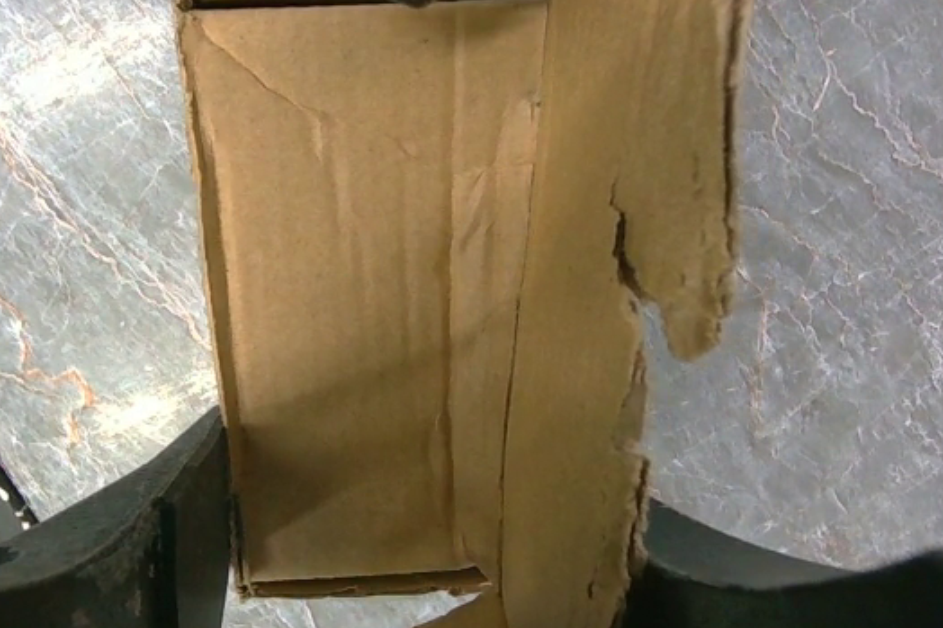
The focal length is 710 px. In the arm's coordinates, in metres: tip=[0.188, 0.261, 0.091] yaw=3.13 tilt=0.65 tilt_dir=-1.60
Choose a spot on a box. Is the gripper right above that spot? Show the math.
Box: at (454, 189)
Where the gripper would land: (366, 421)
Offset right in the image ≈ 0.015 m
Offset up in the image ≈ 0.048 m
Image right, in the arm's axes = (cos(yaw), sin(yaw)) = (cos(3.13), sin(3.13)) = (-1.000, 0.012)
Image up, in the arm's axes = (-sin(yaw), cos(yaw)) = (-0.012, -1.000)
Move = offset right × image right + offset up × image up = 0.015 × (-1.000, 0.012) + 0.048 × (-0.012, -1.000) = (-0.016, -0.048) m
Goal = tip + move = (0.188, 0.261) + (-0.016, -0.048) = (0.172, 0.213) m
Length of the move = √((-0.016)² + (-0.048)²) = 0.051 m
Lined up (within 0.02 m)? 0.051 ≥ 0.02, so no
